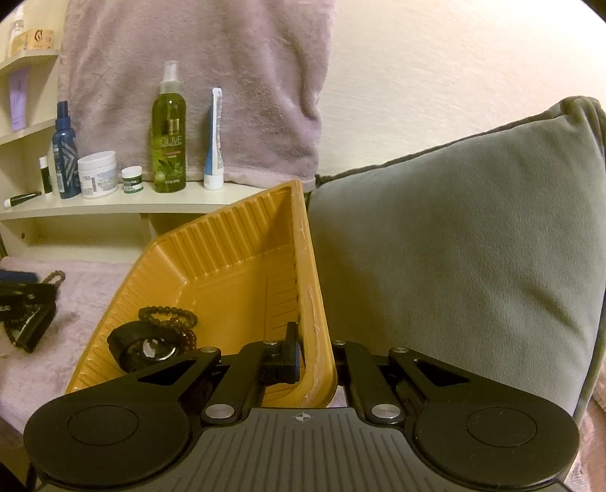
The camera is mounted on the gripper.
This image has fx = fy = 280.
the spot at pixel (438, 55) depth from viewpoint (m) = 0.35
the white jar near (97, 173) depth from viewpoint (m) = 0.31
the grey pillow near (454, 234) depth from viewpoint (m) = 0.17
the black watch near (147, 347) depth from viewpoint (m) = 0.20
the spot at pixel (483, 197) depth from viewpoint (m) = 0.16
